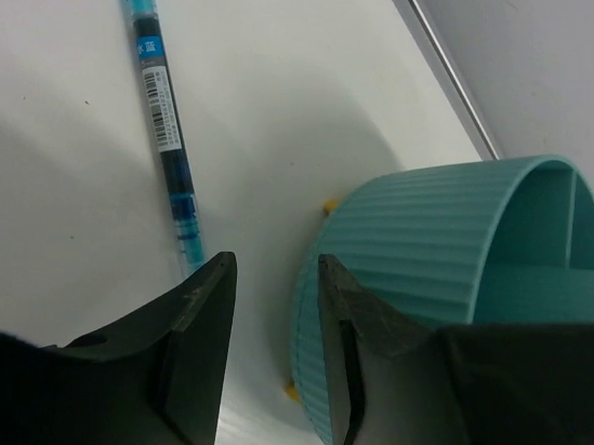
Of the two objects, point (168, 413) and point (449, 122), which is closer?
point (168, 413)

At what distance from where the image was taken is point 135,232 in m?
0.152

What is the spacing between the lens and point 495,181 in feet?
0.473

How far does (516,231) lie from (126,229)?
158 millimetres

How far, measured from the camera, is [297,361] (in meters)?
0.180

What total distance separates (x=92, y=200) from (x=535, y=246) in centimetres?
17.4

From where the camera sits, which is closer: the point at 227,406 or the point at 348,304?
the point at 348,304

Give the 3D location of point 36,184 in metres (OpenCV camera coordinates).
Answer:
(-0.083, -0.012, 0.132)

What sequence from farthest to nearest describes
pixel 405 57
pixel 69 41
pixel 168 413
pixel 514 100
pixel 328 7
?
1. pixel 514 100
2. pixel 405 57
3. pixel 328 7
4. pixel 69 41
5. pixel 168 413

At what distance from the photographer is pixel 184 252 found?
0.529ft

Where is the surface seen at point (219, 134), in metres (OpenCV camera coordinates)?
(-0.032, -0.037, 0.175)

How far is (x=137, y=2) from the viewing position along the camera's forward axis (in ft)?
0.478

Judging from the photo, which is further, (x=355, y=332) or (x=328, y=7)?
(x=328, y=7)

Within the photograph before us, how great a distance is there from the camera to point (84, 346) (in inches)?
2.72

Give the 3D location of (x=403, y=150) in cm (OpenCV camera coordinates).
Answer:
(6.5, -4.4, 25.8)

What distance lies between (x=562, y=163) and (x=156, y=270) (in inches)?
6.33

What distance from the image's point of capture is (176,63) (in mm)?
163

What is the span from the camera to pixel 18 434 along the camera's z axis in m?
0.038

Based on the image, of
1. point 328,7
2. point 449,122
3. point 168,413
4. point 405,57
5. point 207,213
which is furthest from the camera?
point 449,122

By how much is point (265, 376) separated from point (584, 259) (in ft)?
0.540

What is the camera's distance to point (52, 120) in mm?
135

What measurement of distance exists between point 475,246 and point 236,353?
10.7 centimetres

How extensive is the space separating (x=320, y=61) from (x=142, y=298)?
5.60 inches
